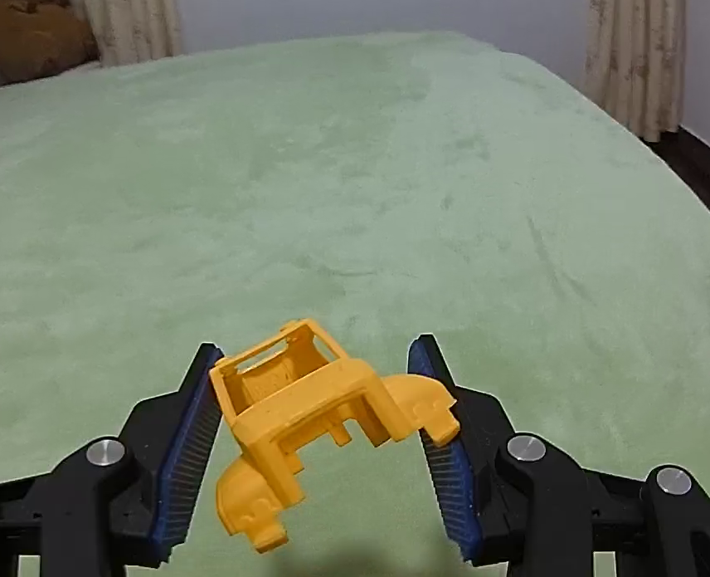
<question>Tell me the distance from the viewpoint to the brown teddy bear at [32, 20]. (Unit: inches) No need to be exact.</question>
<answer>66 in.</answer>
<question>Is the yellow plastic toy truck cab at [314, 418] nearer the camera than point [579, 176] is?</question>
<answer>Yes.</answer>
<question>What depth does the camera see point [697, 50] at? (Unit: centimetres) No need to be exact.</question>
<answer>158 cm.</answer>
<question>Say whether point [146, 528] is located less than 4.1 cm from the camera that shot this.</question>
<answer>No.</answer>
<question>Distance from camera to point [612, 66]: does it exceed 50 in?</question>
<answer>Yes.</answer>
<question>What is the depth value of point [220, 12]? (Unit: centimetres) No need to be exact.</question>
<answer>194 cm.</answer>
